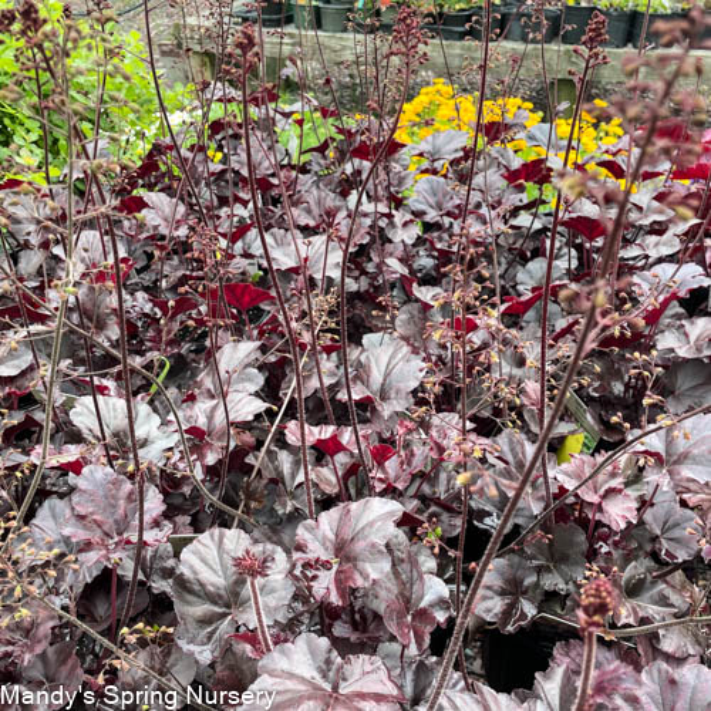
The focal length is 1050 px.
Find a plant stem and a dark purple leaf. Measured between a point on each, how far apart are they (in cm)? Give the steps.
Plant stem: at (276, 287), depth: about 77.9 cm
Dark purple leaf: at (225, 590), depth: about 85.3 cm
Difference across the image: about 24.7 cm
Depth difference = 85.3 - 77.9 = 7.4 cm
Distance = sqrt(difference across the image^2 + depth difference^2) = sqrt(24.7^2 + 7.4^2) = 25.8 cm
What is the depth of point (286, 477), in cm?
97.7
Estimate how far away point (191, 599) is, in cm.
85.1
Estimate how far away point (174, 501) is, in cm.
98.8
